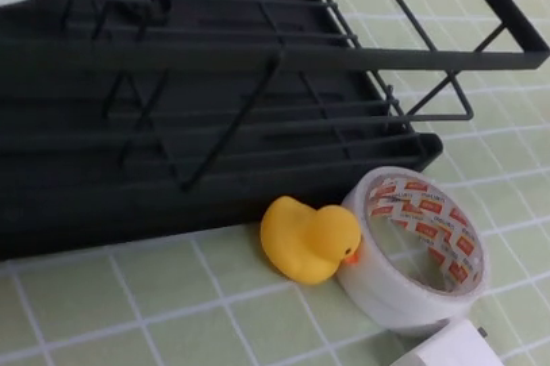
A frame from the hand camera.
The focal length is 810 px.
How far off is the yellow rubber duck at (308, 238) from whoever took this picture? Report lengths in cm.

42.7

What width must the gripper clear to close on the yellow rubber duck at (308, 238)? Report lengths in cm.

5.2

